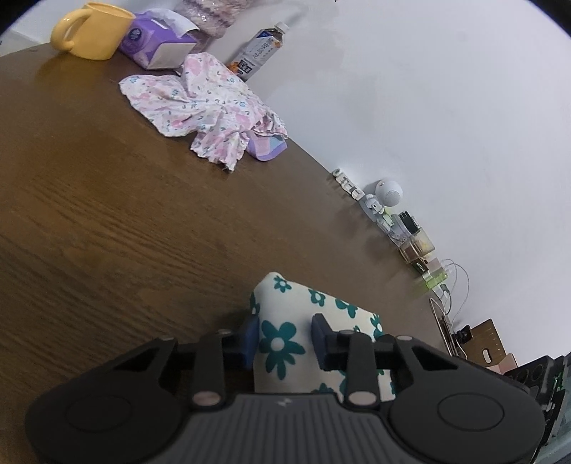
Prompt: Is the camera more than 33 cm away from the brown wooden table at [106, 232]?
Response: Nope.

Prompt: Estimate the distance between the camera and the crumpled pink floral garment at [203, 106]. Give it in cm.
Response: 31.3 cm.

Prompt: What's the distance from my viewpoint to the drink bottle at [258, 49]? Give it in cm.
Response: 43.7 cm.

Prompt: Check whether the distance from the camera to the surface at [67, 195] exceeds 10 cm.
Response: Yep.

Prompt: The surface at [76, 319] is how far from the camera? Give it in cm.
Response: 10.4 cm.

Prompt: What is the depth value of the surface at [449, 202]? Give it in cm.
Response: 80.3 cm.

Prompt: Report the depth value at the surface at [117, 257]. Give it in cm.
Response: 14.4 cm.

